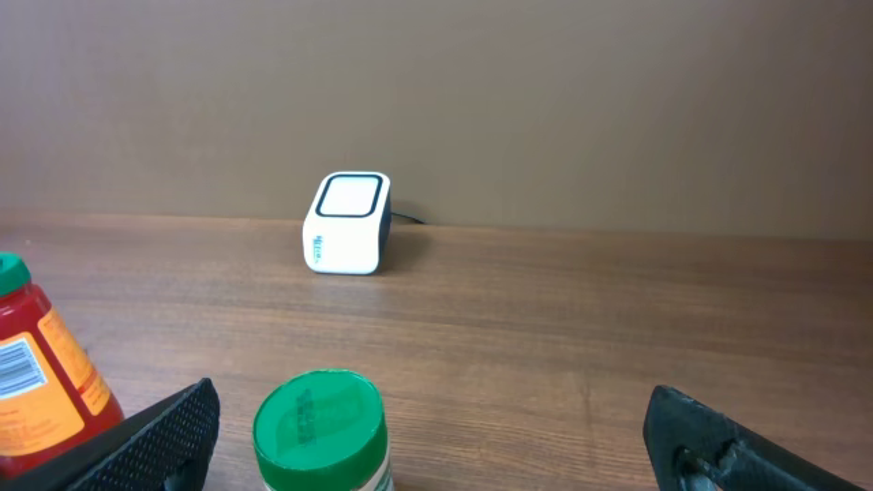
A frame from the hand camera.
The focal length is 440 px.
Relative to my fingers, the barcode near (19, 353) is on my left.
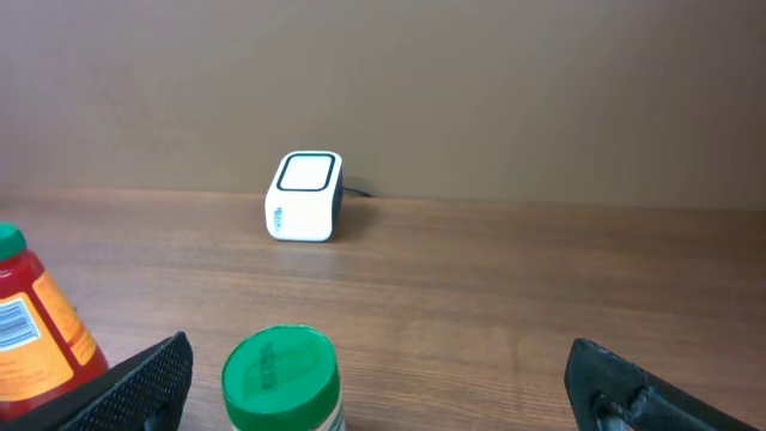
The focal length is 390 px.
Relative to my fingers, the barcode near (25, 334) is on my left.
